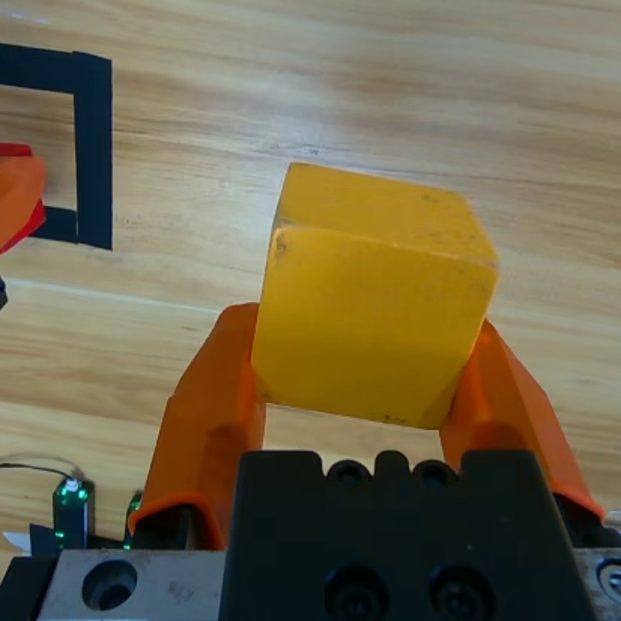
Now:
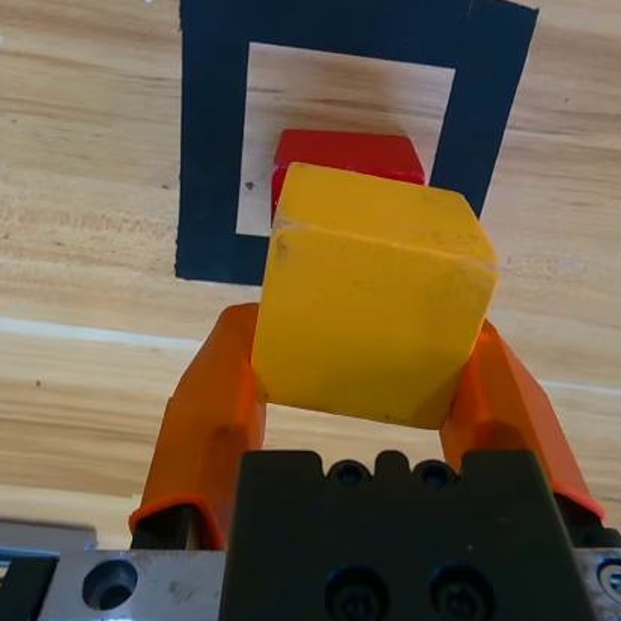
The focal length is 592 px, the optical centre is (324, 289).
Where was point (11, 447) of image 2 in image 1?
out of view
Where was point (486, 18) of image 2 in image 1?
[83, 65]
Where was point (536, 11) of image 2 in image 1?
[110, 60]
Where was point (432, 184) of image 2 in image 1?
[78, 165]
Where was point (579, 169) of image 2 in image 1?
[165, 156]
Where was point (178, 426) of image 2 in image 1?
on the gripper
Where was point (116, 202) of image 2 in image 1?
out of view
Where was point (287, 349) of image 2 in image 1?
moved
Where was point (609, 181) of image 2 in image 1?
[186, 164]
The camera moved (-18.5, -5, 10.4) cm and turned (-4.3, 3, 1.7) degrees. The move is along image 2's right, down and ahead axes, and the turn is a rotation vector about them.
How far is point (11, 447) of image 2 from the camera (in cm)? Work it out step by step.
In image 1: out of view, so can't triangulate
Depth by eye ≈ 25.4 cm
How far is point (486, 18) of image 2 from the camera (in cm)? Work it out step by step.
In image 1: (83, 65)
Lens distortion: small
With the camera's turn undone = (83, 65) rotated by (4.3, -3, -1.7) degrees = (30, 15)
Parallax in x = 30 - 486 = -456 px
Pixels from centre = 30 - 324 = -294 px
Depth = (focal length · move right - pixels from centre · move ahead) / parallax = (592 · (-18.5) - (-294) · 10.4) / (-456) = (-10952 - (-3057.6)) / (-456) = -7894.4 / (-456) = 17.3 cm
